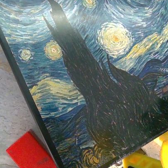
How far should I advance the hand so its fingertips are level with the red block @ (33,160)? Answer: approx. 4.6 cm
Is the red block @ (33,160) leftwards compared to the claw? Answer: yes
